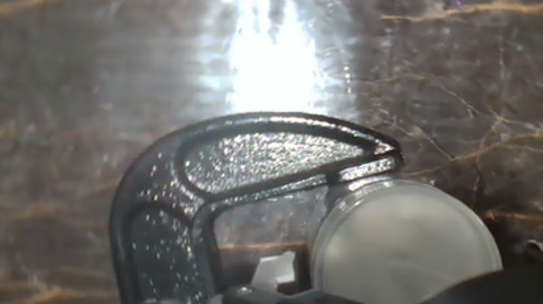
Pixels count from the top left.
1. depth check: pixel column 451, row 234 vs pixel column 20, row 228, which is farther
That's pixel column 20, row 228.
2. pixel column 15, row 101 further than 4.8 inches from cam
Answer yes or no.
yes
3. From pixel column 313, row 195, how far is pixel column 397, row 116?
They're about 2 inches apart.
